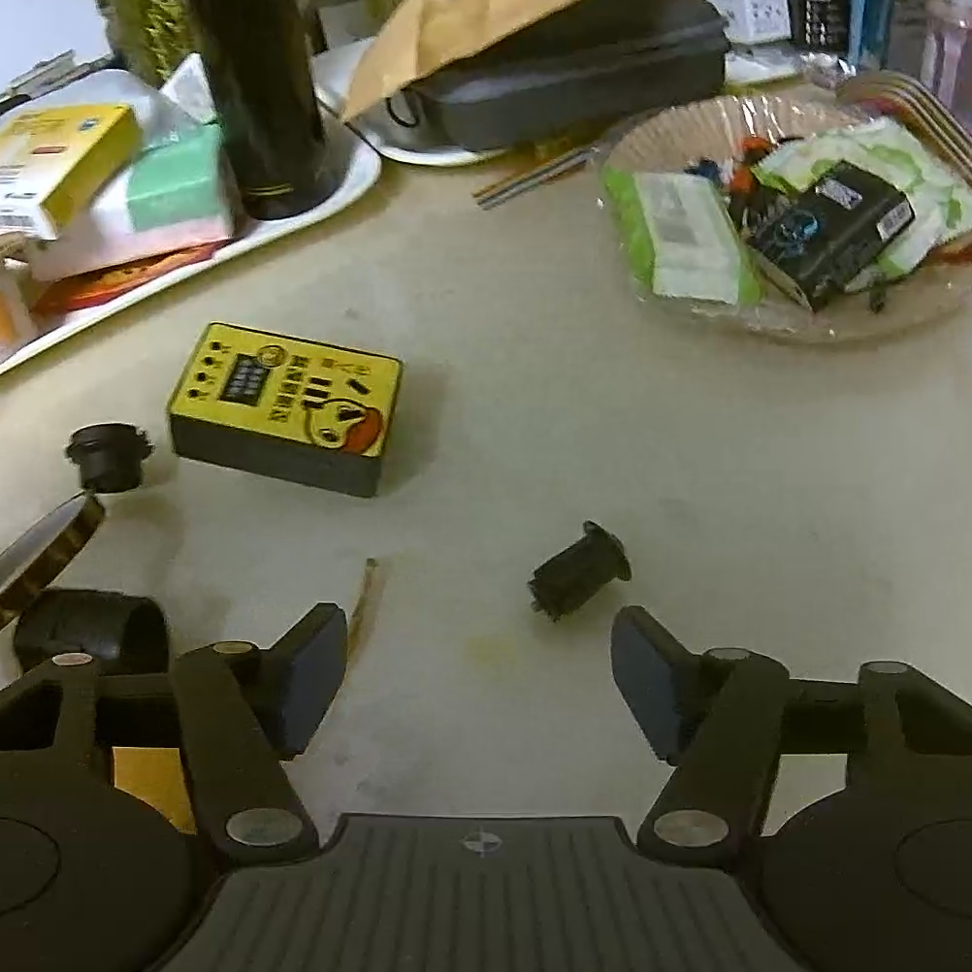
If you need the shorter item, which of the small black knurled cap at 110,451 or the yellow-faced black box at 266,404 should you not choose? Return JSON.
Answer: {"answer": "the yellow-faced black box"}
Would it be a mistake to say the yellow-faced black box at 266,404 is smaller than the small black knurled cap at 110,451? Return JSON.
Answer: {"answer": "yes"}
